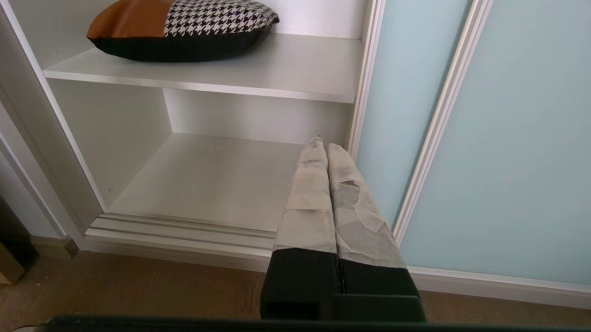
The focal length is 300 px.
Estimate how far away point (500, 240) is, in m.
0.766
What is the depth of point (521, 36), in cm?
48.9
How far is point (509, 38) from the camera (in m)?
0.493
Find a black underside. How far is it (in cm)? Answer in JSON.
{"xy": [206, 47], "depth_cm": 70.4}
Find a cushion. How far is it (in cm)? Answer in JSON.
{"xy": [144, 30], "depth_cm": 69.9}
